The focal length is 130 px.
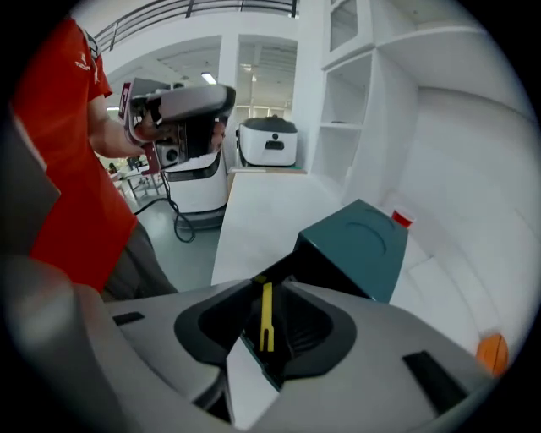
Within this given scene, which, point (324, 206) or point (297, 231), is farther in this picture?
point (324, 206)

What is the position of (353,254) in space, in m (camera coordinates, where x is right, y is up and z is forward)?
(0.116, -0.056, 0.159)

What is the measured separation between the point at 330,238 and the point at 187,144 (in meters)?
0.258

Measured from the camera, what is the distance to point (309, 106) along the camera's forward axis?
0.944 m

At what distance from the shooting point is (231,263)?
0.201 metres

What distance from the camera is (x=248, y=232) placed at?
10.29 inches

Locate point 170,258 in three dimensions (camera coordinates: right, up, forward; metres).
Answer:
(-0.880, -0.376, 0.895)

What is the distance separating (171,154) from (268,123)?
0.983m

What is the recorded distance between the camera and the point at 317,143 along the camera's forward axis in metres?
0.491

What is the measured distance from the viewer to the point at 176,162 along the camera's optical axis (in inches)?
6.56

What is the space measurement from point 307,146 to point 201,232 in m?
1.309

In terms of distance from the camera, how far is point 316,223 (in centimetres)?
20.0

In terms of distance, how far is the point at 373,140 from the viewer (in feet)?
0.882

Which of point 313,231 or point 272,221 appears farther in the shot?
point 272,221

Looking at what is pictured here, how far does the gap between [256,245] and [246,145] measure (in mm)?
962

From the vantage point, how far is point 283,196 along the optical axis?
39.9 cm

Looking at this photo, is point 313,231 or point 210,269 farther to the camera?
point 210,269

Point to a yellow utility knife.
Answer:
(266, 314)
